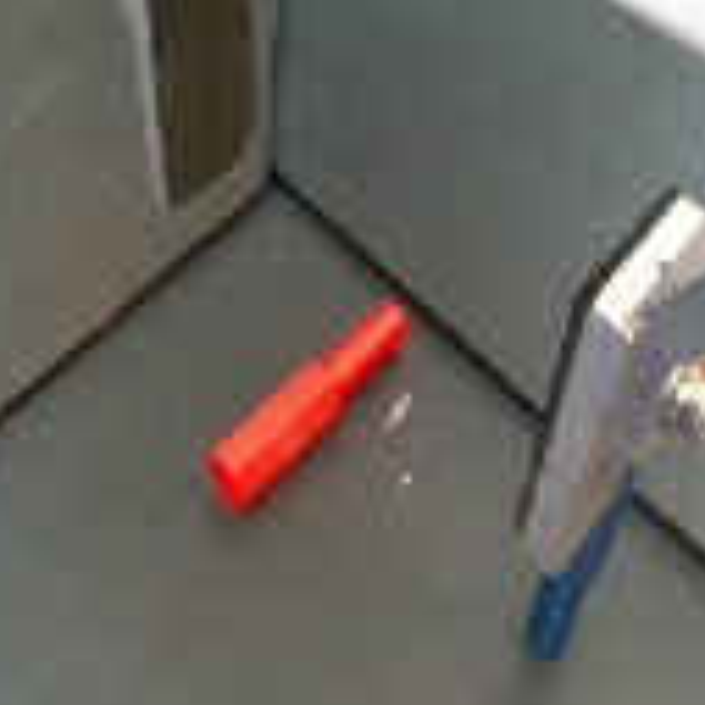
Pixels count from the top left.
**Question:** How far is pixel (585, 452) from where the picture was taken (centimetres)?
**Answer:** 11.8

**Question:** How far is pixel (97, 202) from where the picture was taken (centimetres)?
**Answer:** 39.4

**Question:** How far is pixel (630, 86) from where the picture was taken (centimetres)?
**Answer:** 36.7

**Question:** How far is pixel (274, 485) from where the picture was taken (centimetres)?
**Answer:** 35.6

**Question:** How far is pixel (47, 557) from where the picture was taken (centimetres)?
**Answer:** 33.4

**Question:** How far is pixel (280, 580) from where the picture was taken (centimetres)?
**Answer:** 33.3

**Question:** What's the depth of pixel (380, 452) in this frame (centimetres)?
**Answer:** 36.8

